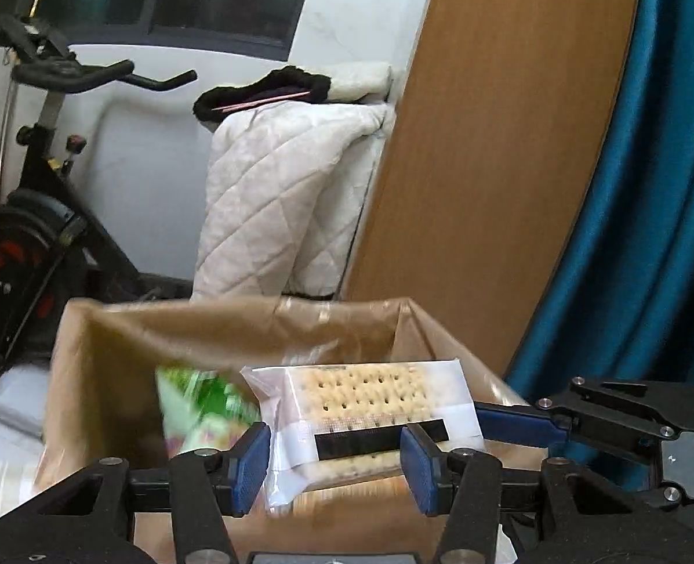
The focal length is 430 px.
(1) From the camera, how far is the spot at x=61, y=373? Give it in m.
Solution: 0.200 m
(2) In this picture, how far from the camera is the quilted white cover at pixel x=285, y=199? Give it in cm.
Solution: 74.0 cm
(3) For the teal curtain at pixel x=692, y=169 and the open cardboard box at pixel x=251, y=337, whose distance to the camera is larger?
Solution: The teal curtain
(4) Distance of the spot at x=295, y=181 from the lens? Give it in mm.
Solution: 733 mm
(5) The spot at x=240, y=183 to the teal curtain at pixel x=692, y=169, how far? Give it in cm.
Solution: 76.0 cm
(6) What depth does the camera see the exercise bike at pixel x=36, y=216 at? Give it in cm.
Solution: 90.9 cm
